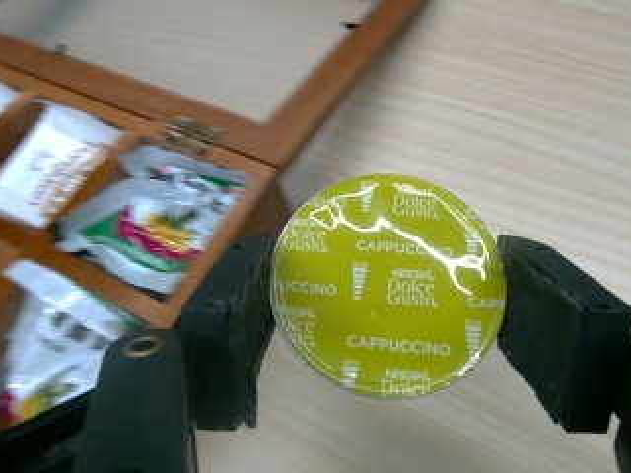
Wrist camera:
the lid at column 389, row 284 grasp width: 4.6cm
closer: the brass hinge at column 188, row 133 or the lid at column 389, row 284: the lid
